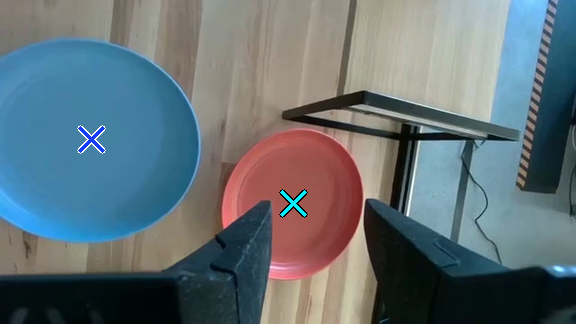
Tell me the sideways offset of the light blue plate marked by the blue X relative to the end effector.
left: 22.6 cm
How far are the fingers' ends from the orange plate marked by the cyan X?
29.6 cm
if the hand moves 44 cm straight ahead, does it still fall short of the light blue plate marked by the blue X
no
